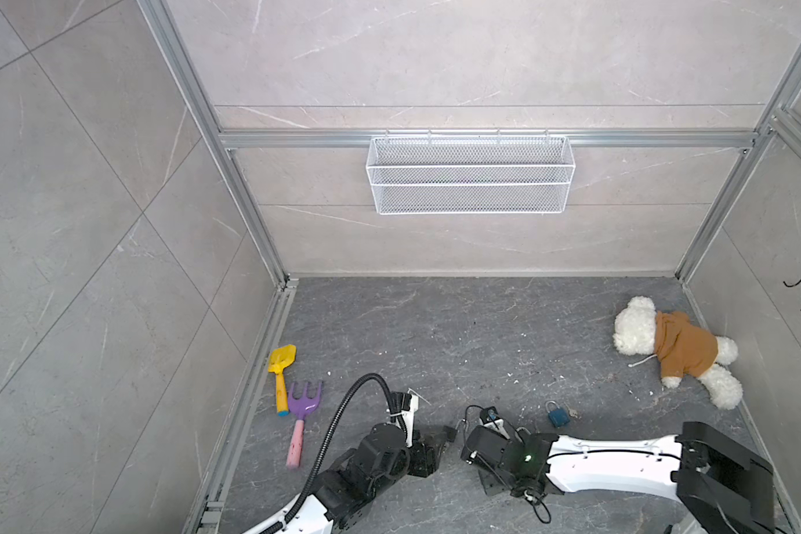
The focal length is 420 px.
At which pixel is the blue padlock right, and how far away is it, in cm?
(559, 417), 94.4 cm
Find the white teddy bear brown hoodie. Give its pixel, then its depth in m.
(681, 347), 0.978 m
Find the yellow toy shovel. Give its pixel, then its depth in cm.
(282, 357), 103.3 cm
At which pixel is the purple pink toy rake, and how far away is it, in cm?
(307, 404), 95.7 cm
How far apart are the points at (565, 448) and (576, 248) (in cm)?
74.3
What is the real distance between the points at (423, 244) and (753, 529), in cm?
94.8
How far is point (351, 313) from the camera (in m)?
1.146
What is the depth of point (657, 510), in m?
0.826
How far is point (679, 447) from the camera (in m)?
0.482
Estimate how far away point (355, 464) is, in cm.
63.4
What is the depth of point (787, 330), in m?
0.898
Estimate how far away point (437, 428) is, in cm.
92.7
